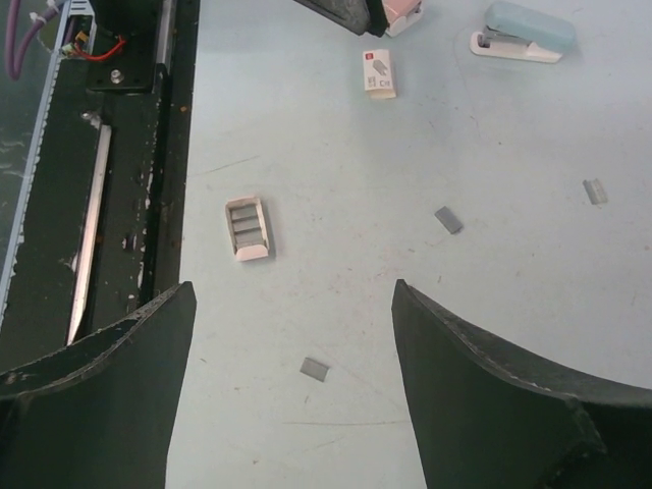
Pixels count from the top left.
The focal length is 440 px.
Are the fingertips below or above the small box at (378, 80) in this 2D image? Below
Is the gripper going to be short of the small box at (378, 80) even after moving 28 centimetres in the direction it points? Yes
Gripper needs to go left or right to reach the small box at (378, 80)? right
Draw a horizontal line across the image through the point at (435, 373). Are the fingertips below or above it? Above
